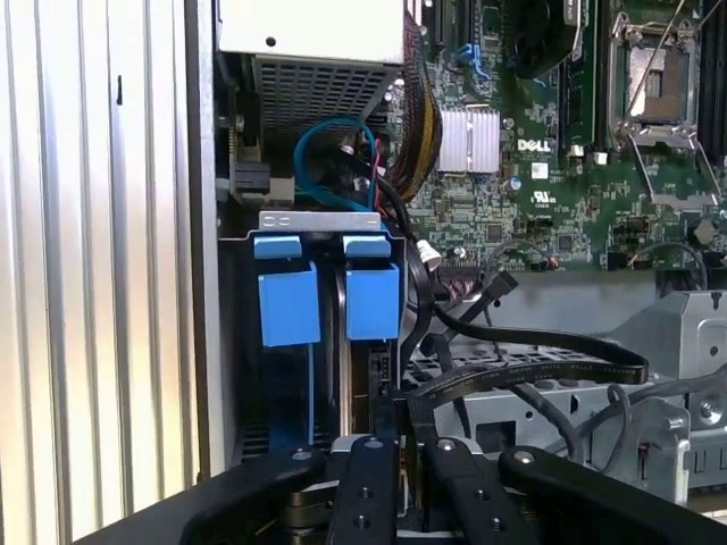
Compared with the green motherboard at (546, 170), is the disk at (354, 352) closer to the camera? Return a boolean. true
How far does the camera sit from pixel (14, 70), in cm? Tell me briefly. Measured from the camera, pixel (14, 70) is 27.2 centimetres away.
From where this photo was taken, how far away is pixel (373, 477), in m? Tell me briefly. Seen from the camera, pixel (373, 477) lies at a depth of 0.097 metres.
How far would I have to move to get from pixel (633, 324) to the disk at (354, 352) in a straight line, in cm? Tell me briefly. Between pixel (633, 324) and the disk at (354, 352), the distance is 22.4 centimetres.
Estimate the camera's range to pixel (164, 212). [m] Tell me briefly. From the lens, pixel (164, 212) is about 0.298 metres away.
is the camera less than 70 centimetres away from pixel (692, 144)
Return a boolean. true
